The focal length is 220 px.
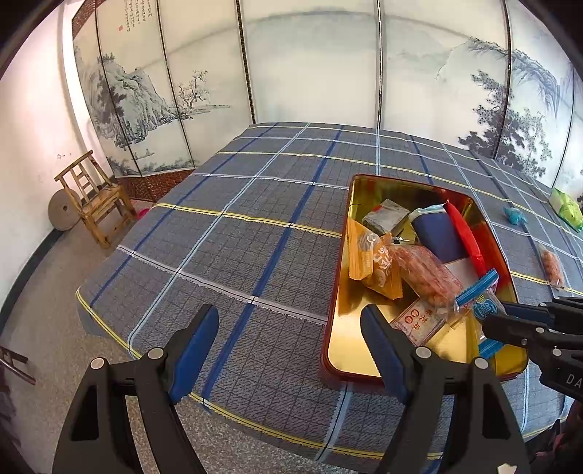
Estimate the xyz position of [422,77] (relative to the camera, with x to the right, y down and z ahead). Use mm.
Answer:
(444, -572, 485)

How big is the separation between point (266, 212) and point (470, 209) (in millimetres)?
286

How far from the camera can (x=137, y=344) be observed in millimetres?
174

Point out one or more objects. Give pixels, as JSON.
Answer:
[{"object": "green packet", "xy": [566, 208]}, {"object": "wooden chair", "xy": [93, 197]}]

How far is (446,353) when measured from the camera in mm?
148

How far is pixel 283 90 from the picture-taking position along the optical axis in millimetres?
694

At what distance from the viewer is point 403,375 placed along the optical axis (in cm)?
6.3

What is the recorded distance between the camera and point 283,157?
1.420ft

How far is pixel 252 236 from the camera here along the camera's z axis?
0.270 metres

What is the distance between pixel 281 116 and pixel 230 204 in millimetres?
642

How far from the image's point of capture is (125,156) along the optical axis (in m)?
1.198

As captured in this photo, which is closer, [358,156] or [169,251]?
[169,251]

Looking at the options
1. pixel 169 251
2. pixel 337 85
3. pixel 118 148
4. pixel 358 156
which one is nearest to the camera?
pixel 169 251

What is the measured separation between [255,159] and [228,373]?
0.405 m

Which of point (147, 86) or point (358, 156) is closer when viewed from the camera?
point (358, 156)

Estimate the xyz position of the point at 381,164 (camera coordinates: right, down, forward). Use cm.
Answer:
(17.8, -16.2, 39.1)

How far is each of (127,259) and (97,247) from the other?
168.9 centimetres

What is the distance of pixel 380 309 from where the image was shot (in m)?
0.189
